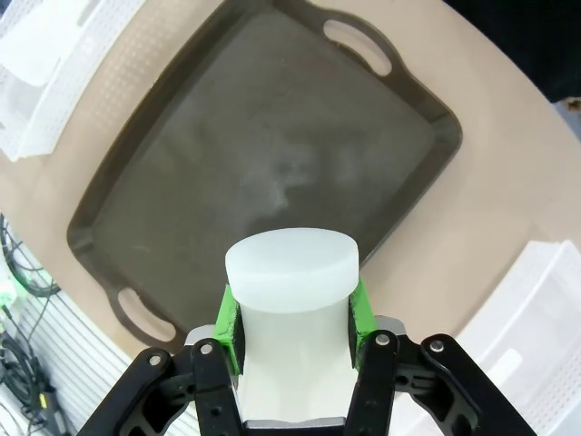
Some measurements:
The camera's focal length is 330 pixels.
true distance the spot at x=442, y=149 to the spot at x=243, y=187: 21 cm.
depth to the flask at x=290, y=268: 12 cm.
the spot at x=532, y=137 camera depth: 30 cm.
